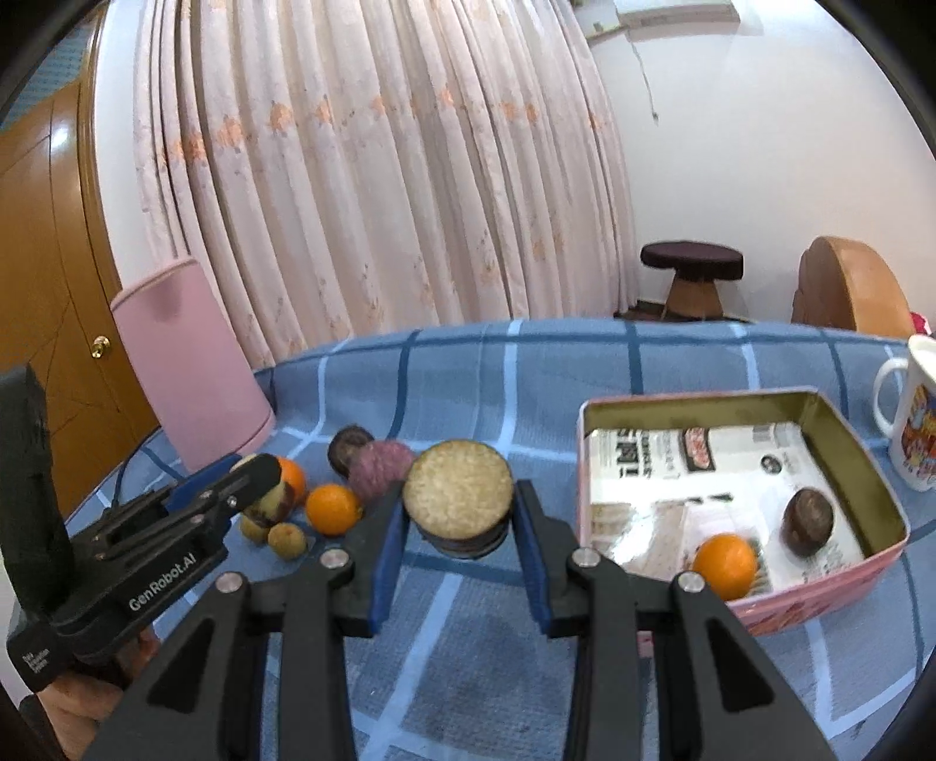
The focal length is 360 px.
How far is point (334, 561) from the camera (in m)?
0.076
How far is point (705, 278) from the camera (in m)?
1.468
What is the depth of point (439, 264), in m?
1.235
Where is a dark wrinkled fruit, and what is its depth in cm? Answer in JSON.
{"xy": [349, 439], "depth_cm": 27.9}
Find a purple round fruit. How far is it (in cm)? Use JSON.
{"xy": [381, 463], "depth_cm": 22.2}
